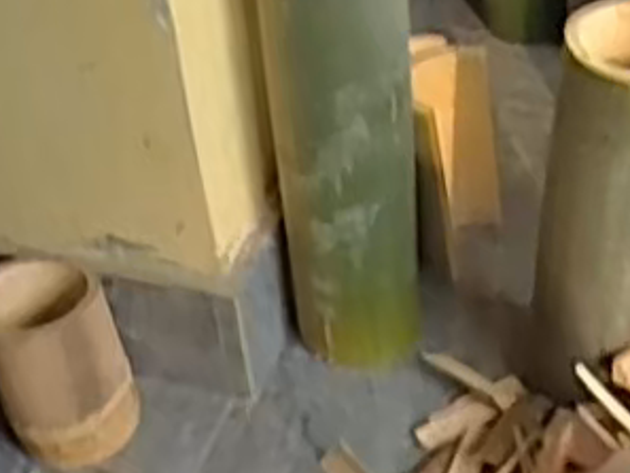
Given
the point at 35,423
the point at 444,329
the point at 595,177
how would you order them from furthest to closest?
the point at 444,329, the point at 35,423, the point at 595,177

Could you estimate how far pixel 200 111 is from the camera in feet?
2.568

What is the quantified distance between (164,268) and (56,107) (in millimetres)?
132

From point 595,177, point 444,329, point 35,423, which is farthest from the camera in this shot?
point 444,329

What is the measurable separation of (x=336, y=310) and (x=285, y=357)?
6.5 centimetres

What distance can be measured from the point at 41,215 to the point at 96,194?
0.057m

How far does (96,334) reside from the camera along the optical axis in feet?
2.709

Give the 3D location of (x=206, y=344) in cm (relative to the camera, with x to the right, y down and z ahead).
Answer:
(-7.4, 7.5, 87.7)

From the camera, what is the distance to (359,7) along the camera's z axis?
755 mm

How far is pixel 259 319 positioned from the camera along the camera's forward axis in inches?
35.50

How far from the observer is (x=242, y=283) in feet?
2.838

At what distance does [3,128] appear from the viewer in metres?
0.845

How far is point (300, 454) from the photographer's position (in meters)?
0.866

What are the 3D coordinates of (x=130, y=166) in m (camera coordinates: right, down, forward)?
(-0.118, -0.045, 0.818)

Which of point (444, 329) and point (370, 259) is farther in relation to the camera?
point (444, 329)

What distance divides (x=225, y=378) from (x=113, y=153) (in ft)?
0.588

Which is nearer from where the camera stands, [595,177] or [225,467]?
[595,177]

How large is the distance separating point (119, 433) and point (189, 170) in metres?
0.200

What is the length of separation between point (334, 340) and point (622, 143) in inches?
11.17

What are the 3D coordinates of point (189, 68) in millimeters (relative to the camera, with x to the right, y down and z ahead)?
(-74, -99, 759)

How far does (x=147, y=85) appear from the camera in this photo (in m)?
0.764

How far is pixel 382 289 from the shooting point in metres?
0.891

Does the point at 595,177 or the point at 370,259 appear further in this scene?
the point at 370,259
